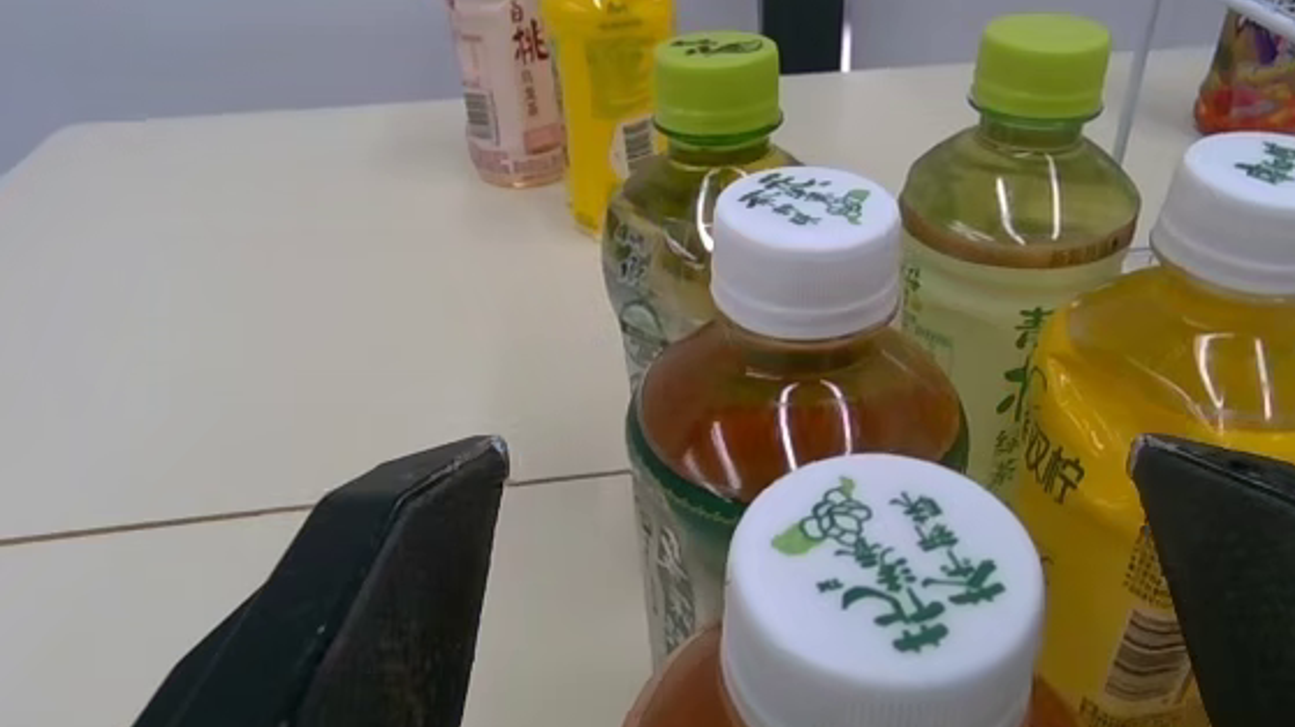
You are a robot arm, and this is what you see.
<question>Teleop here, how wide is the lime cap at (1043, 63) so I can set the jaws?</question>
<answer>27 mm</answer>
<question>What distance is the yellow bottle at (605, 1) from the camera at?</question>
<answer>385 mm</answer>
<question>Give the depth of the lime cap at (1043, 63) relative to the camera.</question>
<answer>199 mm</answer>
